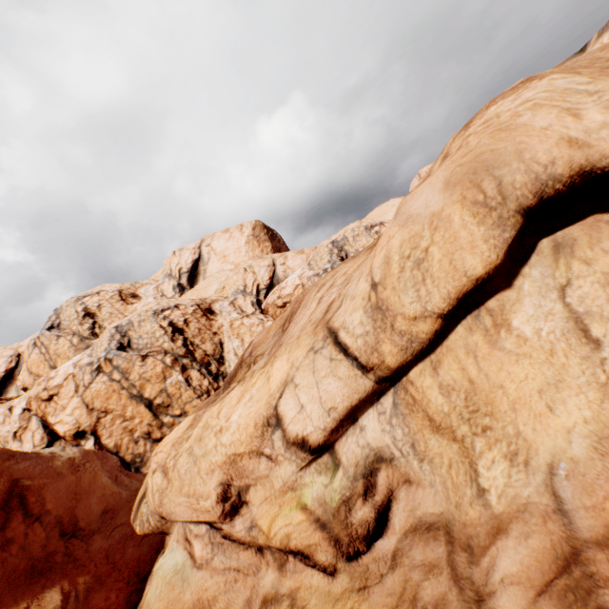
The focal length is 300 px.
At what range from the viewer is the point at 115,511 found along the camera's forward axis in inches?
525

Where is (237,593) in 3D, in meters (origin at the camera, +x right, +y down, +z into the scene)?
(-1.64, 7.04, 7.42)

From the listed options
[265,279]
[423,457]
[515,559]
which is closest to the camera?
[515,559]

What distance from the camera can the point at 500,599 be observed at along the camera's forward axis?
480cm

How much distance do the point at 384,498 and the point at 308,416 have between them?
2.22 m

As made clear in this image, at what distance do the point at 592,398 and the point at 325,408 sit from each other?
4598 mm

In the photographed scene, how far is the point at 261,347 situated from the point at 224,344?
2807 centimetres

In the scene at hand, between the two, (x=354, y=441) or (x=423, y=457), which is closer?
(x=423, y=457)

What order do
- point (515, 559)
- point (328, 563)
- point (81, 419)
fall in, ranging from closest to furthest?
point (515, 559)
point (328, 563)
point (81, 419)

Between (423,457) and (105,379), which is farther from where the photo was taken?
(105,379)

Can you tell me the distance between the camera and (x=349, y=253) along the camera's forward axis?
41.8 metres

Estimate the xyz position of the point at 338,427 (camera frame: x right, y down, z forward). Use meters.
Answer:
(0.76, 2.78, 6.88)

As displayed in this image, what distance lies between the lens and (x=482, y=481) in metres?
5.12

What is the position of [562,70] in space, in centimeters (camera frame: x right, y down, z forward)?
(540, -488, 636)

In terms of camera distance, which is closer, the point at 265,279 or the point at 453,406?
the point at 453,406

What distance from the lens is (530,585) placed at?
4.61m

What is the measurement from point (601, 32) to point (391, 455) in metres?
36.6

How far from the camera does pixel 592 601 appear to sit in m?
4.24

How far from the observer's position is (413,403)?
611 centimetres

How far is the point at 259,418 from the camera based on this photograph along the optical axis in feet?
23.4

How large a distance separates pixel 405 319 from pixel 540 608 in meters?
4.75

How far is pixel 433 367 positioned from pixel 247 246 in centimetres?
6977

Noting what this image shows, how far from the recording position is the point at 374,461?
21.5 feet
